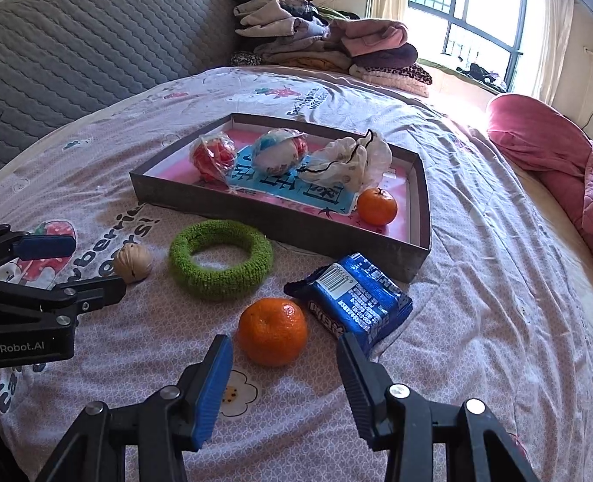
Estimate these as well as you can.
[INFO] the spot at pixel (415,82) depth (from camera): 98 cm
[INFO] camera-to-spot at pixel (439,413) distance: 6 cm
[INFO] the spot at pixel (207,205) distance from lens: 23 cm
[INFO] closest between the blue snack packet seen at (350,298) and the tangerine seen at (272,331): the tangerine
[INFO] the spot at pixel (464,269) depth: 22 cm
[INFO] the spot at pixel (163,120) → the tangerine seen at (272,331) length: 49 cm
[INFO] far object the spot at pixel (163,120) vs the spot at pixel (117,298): the spot at pixel (163,120)
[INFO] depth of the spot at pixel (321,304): 16 cm
